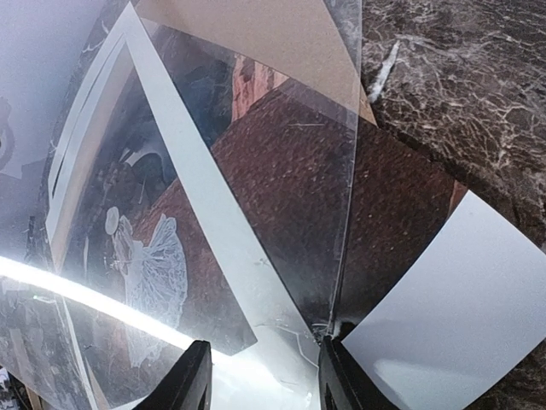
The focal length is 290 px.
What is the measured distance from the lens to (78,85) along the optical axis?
1.073 feet

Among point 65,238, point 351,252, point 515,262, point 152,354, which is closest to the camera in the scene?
point 515,262

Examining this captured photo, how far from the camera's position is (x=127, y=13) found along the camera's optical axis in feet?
0.846

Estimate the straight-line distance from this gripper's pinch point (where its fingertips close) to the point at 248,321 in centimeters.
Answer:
2.8

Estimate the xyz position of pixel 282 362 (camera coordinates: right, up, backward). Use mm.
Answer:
(7, -64, -108)

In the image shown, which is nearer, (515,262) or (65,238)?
(515,262)

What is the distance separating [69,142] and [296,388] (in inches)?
14.47

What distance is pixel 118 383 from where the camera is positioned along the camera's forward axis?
0.190 metres

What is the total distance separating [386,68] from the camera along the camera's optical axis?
97 mm

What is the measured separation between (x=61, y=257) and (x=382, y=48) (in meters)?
0.364

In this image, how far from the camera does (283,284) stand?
0.371 feet

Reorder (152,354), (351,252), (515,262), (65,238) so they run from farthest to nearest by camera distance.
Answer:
(65,238) > (152,354) > (351,252) > (515,262)

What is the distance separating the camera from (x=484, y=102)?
0.075m

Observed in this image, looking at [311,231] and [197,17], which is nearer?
[311,231]

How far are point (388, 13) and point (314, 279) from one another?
0.113 m

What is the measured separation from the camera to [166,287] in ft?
0.507

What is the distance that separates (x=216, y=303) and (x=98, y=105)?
243 mm

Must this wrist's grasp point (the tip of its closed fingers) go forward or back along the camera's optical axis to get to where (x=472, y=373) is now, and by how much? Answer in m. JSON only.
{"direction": "back", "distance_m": 0.025}

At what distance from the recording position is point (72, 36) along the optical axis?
0.367 metres

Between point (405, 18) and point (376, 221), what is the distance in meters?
0.083

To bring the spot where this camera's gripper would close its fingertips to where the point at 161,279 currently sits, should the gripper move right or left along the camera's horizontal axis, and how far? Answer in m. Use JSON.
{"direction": "left", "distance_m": 0.060}

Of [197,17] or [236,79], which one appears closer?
[236,79]

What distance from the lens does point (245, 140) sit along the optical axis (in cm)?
13.1

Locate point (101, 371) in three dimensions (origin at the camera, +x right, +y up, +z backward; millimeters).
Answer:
(-150, -151, -209)

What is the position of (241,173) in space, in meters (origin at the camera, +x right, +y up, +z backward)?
(-0.011, 0.014, -0.131)

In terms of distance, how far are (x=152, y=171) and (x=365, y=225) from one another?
0.134 metres

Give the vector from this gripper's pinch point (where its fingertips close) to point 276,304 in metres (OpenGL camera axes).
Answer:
(0.004, 0.012, -0.020)
